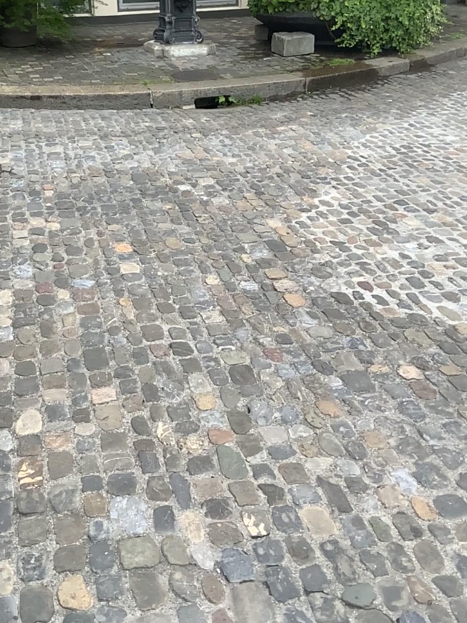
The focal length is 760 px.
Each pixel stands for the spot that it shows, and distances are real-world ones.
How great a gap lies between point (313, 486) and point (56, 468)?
775 millimetres

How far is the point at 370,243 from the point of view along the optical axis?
395cm

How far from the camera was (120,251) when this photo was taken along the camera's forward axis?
377cm

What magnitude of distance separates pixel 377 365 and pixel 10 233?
2073 millimetres

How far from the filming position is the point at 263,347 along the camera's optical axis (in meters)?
3.00

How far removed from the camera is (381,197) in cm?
457

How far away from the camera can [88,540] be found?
81.4 inches

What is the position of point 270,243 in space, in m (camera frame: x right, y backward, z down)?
(0.19, -3.91, -0.35)

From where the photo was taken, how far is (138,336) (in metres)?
3.05

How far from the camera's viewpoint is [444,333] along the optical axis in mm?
3148

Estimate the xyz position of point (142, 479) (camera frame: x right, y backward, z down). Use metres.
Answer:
(-0.27, -2.29, 0.50)

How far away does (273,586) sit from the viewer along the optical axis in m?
1.96

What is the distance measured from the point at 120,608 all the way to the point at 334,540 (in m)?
0.61

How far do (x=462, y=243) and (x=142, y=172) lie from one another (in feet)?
6.81

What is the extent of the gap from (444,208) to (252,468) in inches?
103

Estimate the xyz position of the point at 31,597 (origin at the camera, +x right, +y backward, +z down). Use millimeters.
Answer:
(-499, -1891, 703)

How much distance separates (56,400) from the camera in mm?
2630
